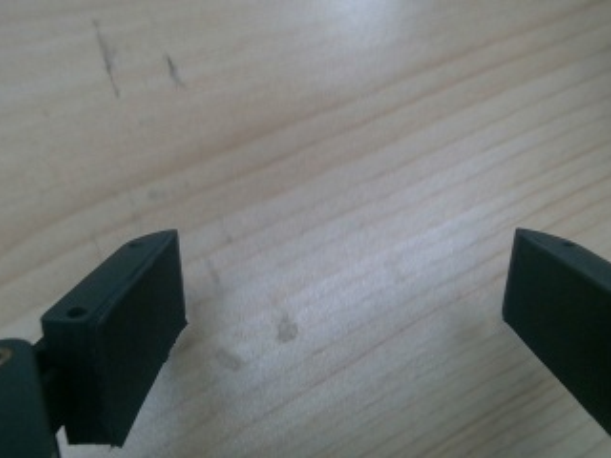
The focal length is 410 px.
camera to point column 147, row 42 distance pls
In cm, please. Around 15.9 cm
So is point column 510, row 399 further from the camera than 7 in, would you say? Nope
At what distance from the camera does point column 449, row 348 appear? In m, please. Around 0.111 m
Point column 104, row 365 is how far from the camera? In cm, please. Around 6.3 cm
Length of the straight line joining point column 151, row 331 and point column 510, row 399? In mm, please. Around 89 mm
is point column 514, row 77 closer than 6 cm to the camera Nope
